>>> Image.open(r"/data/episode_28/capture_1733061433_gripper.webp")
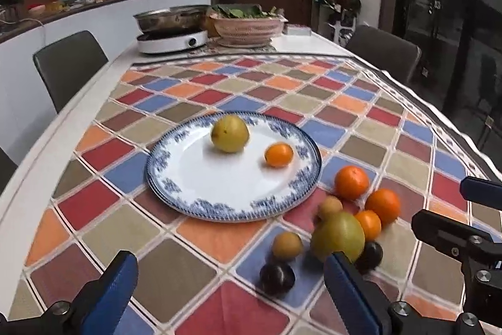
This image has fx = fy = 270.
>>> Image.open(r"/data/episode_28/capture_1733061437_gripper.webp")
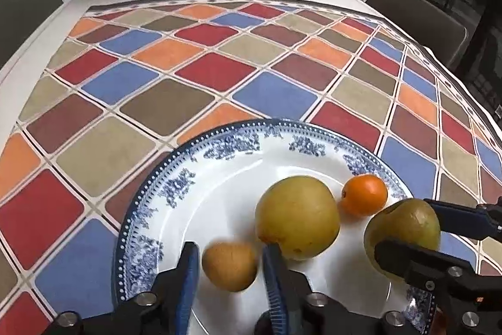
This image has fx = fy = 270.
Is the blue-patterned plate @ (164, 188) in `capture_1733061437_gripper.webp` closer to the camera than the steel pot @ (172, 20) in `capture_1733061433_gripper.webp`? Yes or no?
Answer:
yes
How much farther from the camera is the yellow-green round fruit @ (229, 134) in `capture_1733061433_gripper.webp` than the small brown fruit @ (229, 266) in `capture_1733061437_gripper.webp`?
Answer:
213 millimetres
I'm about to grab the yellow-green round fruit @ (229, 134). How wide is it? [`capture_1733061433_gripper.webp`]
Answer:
~49 millimetres
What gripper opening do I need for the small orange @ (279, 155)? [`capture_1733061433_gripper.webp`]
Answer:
~36 millimetres
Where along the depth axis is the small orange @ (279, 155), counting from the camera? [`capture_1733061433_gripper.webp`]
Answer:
~312 millimetres
